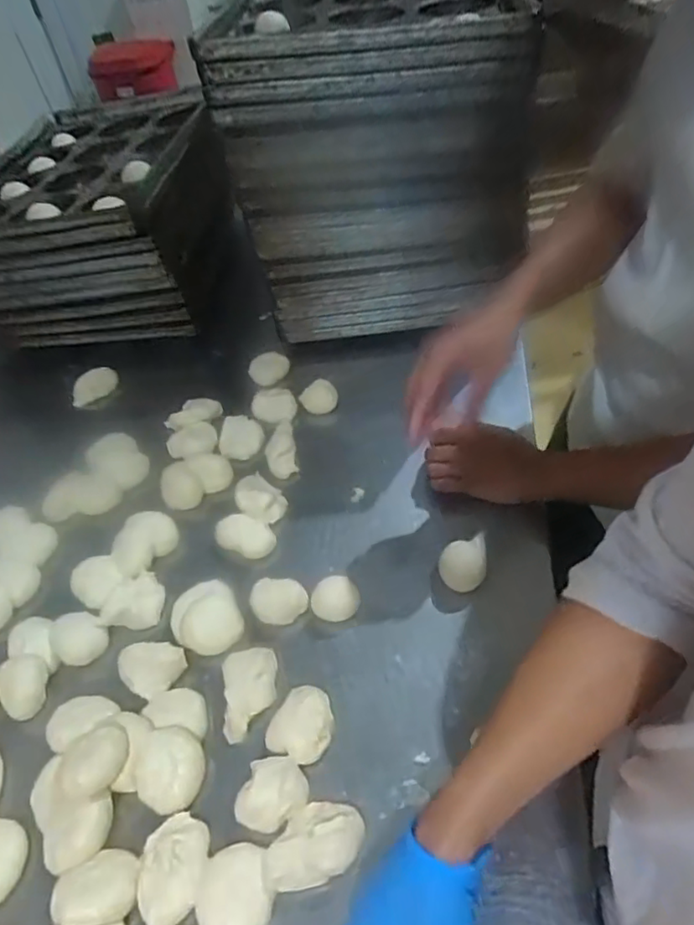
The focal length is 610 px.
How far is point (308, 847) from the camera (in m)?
0.460
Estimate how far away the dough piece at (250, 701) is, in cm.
56.6
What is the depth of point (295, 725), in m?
0.529
